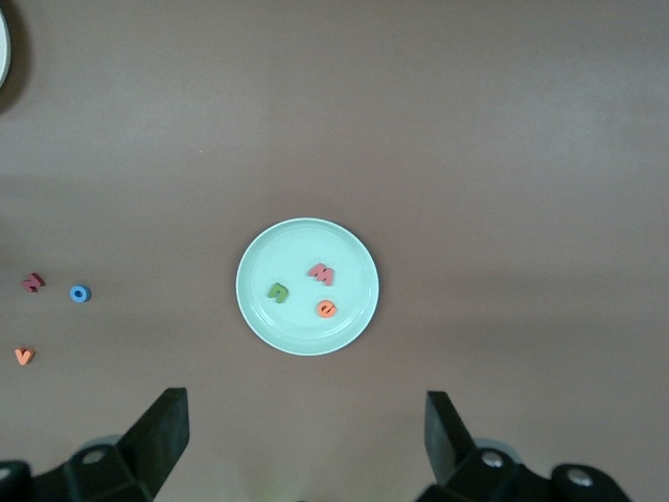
### How far does the point at (587, 127) lie from the point of view of this shot?
A) 5.4 cm
B) 25.0 cm
C) 11.6 cm
D) 53.9 cm
D

### Say the depth of the point at (226, 451).
A) 113.7 cm
B) 63.6 cm
B

### How far is the point at (615, 174) from where the picture was taken?
A) 28.3 cm
B) 106.6 cm
C) 54.9 cm
D) 14.6 cm
C

### dist the point at (110, 387) to the green plate seen at (251, 302)?
A) 3.5 cm
B) 6.9 cm
C) 13.7 cm
D) 27.1 cm
D

### So how far away from us is the green plate seen at (251, 302) in this picture?
A) 108.9 cm
B) 383.7 cm
C) 204.4 cm
D) 58.0 cm
D

### 29 cm: is the point at (340, 54) farther than that from the camera?
A) Yes
B) No
A

### Not the pixel distance, the real one: how far is the point at (226, 451) from the point at (615, 174)?
A) 114.5 cm
B) 43.2 cm
C) 26.6 cm
D) 70.4 cm
D

